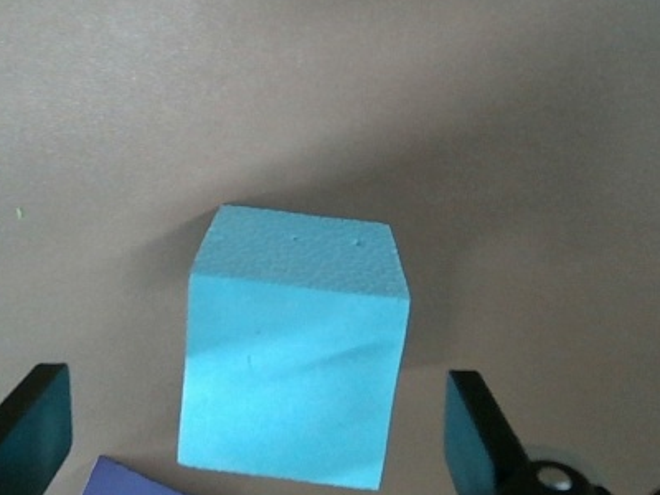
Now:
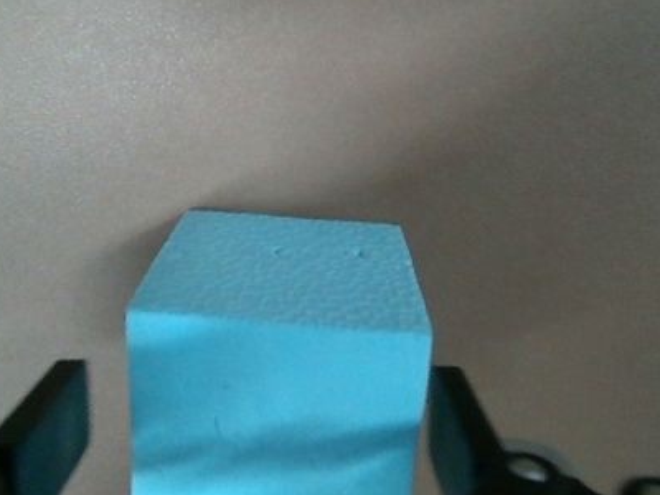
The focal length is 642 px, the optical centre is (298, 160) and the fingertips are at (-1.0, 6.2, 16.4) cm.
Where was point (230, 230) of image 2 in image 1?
[257, 221]
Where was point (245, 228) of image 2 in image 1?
[268, 220]
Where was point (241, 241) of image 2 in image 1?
[267, 230]
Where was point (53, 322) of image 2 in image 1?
[107, 291]
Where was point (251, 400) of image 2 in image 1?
[275, 343]
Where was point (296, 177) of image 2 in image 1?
[313, 172]
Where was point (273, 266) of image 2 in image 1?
[292, 249]
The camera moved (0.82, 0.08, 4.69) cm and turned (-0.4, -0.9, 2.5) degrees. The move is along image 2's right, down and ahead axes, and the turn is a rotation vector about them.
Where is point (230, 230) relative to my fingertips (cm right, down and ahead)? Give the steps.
Same point in image 1: (257, 221)
Lens distortion: small
Without the rotation = (257, 221) rotated by (0.4, 0.9, -2.5) degrees = (270, 218)
Parallax in x = 270 - 230 = 40 px
Pixels from centre = 270 - 298 = -28 px
Depth = (focal length * move right - pixels from centre * move ahead) / parallax = (642 * 0.82 - (-28) * 4.69) / 40 = (526.44 - (-131.32)) / 40 = 657.76 / 40 = 16.4 cm
Right of the camera = (x - centre x) * depth / focal length = (230 - 298) * 16.4 / 642 = -1.7 cm
Down from the camera = (y - centre y) * depth / focal length = (230 - 160) * 16.4 / 642 = 1.8 cm
Offset = (right, down, depth) - fingertips = (-1.7, 1.8, 16.4) - (-1.0, 6.2, 16.4) = (-0.7, -4.4, 0.0) cm
If I closed now, would that point be between the fingertips? no
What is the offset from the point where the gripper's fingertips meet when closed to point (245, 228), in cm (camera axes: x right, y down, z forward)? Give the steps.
Same point in image 1: (268, 220)
Lens distortion: small
Without the rotation = (268, 220) rotated by (0.4, 0.9, -2.5) degrees = (281, 216)
Parallax in x = 281 - 245 = 36 px
Pixels from centre = 281 - 298 = -17 px
Depth = (focal length * move right - pixels from centre * move ahead) / parallax = (642 * 0.82 - (-17) * 4.69) / 36 = (526.44 - (-79.73)) / 36 = 606.17 / 36 = 16.8 cm
Right of the camera = (x - centre x) * depth / focal length = (245 - 298) * 16.8 / 642 = -1.4 cm
Down from the camera = (y - centre y) * depth / focal length = (228 - 160) * 16.8 / 642 = 1.8 cm
Offset = (right, down, depth) - fingertips = (-1.4, 1.8, 16.8) - (-1.0, 6.2, 16.4) = (-0.4, -4.4, 0.4) cm
If I closed now, would that point be between the fingertips? no
